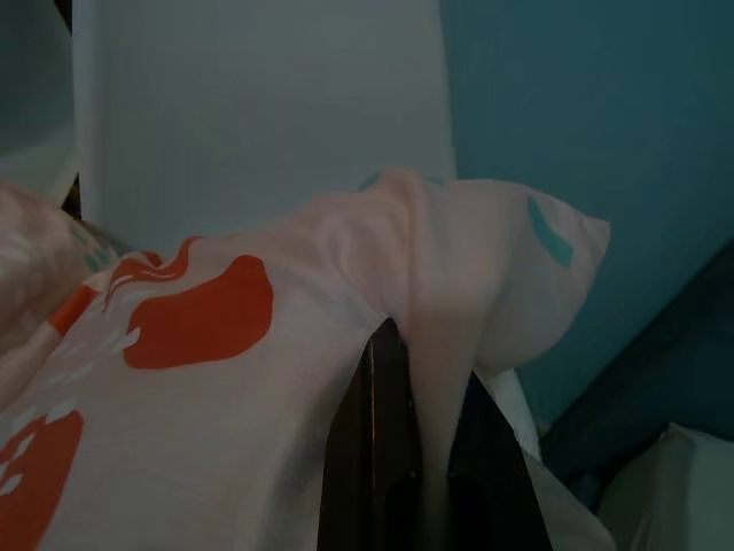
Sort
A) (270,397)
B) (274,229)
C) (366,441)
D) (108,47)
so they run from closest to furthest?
(366,441) < (270,397) < (274,229) < (108,47)

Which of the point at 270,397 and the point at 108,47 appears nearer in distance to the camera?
the point at 270,397

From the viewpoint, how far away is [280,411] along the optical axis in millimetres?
99

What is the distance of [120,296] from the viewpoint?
0.565 ft

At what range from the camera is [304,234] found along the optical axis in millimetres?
139

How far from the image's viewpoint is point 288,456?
0.303 feet

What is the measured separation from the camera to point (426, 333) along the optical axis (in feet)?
0.293

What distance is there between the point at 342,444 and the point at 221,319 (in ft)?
0.212

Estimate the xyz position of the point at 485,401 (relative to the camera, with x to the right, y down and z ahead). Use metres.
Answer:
(0.020, 0.022, 0.078)

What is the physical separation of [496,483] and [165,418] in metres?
0.077

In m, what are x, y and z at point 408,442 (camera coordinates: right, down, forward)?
(0.006, 0.026, 0.071)

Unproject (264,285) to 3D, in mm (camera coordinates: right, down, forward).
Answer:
(-29, 4, 130)

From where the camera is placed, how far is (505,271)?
0.106m

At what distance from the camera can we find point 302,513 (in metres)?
0.089

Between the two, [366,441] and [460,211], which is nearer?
[366,441]

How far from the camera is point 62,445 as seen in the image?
4.66 inches

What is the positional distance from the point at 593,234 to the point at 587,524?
0.285 feet

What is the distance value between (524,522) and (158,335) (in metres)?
0.108

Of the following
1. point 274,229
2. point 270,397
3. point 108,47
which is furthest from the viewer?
point 108,47

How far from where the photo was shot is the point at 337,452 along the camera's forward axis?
0.241 feet

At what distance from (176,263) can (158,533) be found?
10.4cm

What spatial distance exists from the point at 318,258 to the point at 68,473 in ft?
0.262
